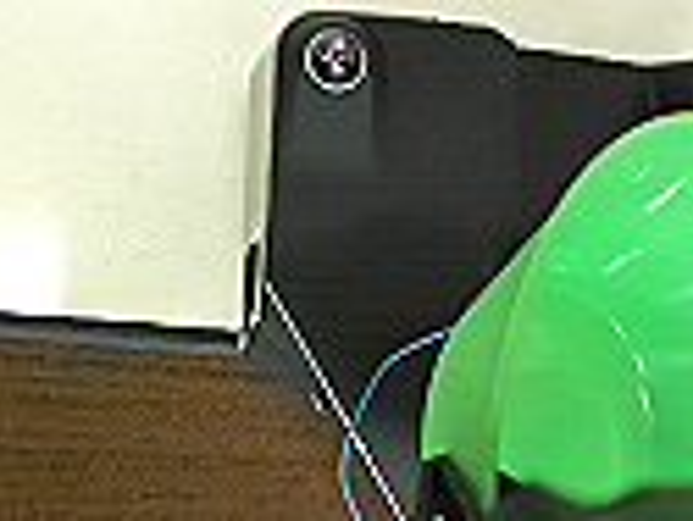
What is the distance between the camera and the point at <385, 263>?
~0.417 m

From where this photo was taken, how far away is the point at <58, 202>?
~0.691 m

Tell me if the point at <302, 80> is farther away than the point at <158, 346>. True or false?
False

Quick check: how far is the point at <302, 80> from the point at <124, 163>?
~0.379 m

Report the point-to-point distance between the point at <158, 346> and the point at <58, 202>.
~0.235 m

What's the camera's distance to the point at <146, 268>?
~0.702 m

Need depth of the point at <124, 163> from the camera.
~0.703 m

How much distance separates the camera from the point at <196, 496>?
~0.707 m

